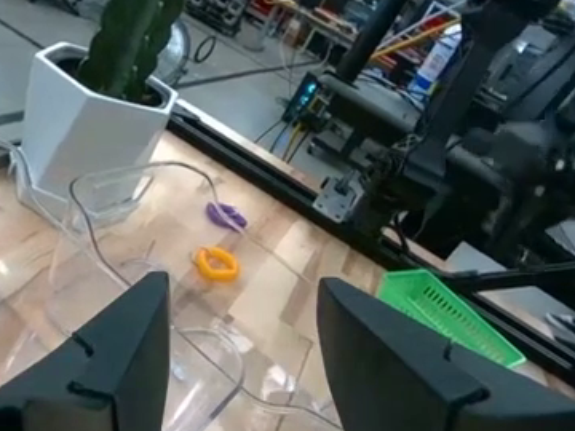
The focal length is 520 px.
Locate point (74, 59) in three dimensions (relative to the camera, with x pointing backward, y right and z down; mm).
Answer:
(-473, -206, -151)

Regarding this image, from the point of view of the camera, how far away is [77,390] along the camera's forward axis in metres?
0.058

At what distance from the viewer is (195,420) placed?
1.095 feet

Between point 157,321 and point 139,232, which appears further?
point 139,232

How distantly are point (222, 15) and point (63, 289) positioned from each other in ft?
12.247

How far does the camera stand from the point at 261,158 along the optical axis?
2.240 ft

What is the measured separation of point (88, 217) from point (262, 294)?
0.553 ft

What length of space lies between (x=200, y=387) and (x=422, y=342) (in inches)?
11.98

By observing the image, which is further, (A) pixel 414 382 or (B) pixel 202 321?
(B) pixel 202 321

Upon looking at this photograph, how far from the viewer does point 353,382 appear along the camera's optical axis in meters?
0.091

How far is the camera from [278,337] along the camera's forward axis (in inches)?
17.16

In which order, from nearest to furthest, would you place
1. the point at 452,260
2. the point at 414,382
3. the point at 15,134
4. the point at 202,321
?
1. the point at 414,382
2. the point at 202,321
3. the point at 15,134
4. the point at 452,260

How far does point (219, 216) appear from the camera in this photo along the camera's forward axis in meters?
0.535

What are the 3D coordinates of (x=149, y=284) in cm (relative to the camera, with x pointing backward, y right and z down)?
(-9.7, -2.7, 1.3)

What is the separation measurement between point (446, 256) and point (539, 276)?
0.112 meters

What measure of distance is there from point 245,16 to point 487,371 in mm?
4024

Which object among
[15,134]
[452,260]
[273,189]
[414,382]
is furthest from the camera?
[452,260]

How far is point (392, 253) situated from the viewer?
67.2cm

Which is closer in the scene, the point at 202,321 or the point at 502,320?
the point at 202,321

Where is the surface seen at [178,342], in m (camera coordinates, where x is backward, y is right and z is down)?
(-0.376, -0.081, 0.094)

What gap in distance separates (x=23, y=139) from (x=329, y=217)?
0.360m

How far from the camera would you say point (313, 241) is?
58.9 cm

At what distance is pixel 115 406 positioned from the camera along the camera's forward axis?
5.9cm
